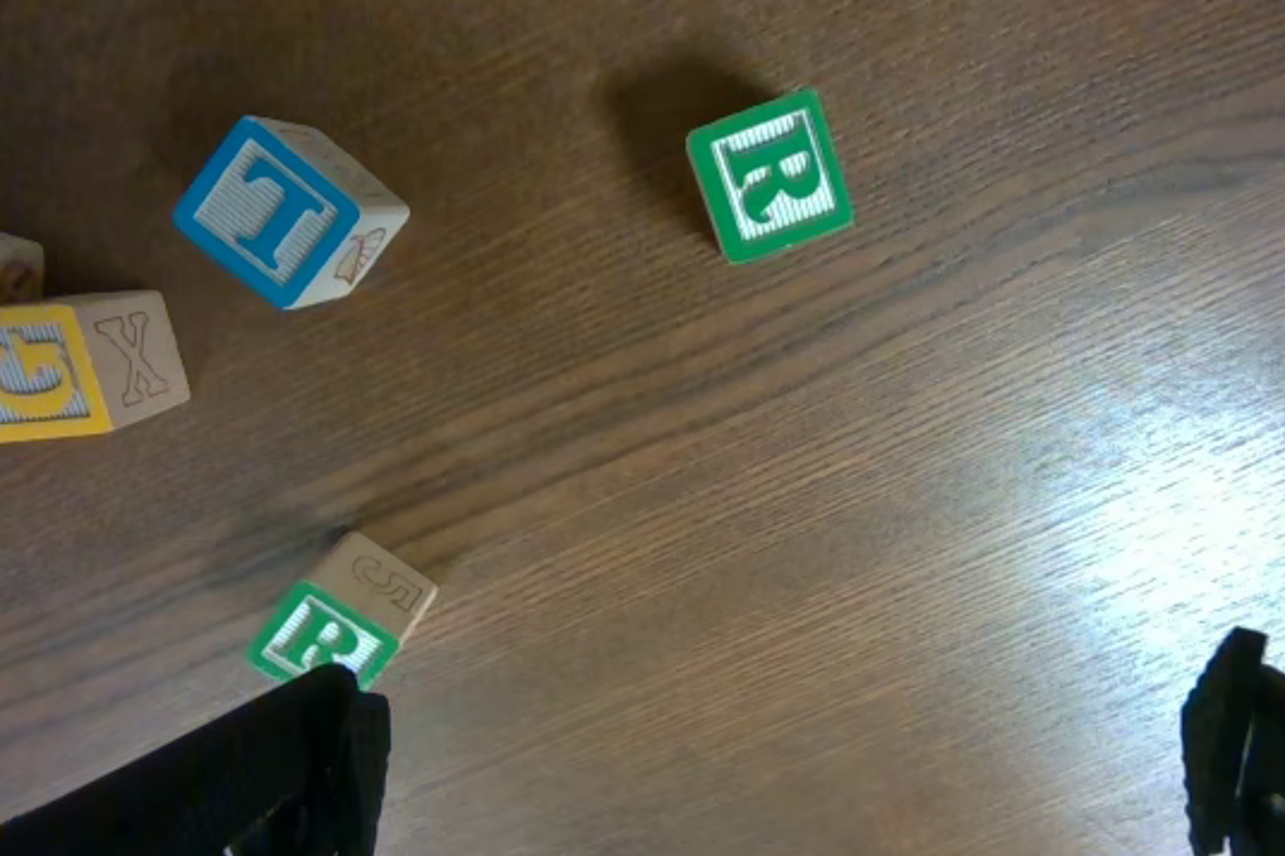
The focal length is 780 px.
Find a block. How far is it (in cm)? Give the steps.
Position in the image: (286, 212)
Edge pixels: (242, 277), (339, 149)
Size in pixels = √((339 - 242)² + (277 - 149)²) = 161 px
True size ≈ 3.7 cm
Distance from the camera = focal length · true size / size in pixels = 780 · 3.7 / 161 = 17.9 cm
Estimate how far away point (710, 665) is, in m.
0.241
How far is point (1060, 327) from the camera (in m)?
0.218
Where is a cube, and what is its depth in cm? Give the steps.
Position in the image: (85, 363)
Edge pixels: (74, 299), (89, 432)
Size in pixels = √((89 - 74)² + (432 - 299)²) = 134 px
True size ≈ 3.1 cm
Distance from the camera = focal length · true size / size in pixels = 780 · 3.1 / 134 = 18.0 cm
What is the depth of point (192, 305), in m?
0.202
